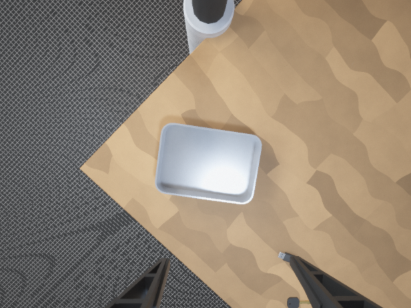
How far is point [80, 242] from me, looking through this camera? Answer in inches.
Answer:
About 51.2 in
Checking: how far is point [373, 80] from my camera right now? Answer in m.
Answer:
About 0.403 m
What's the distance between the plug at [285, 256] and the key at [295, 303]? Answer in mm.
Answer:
About 112 mm
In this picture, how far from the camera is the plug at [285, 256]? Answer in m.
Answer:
About 0.427 m
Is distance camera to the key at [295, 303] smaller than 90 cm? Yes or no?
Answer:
Yes
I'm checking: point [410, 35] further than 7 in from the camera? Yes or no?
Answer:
Yes
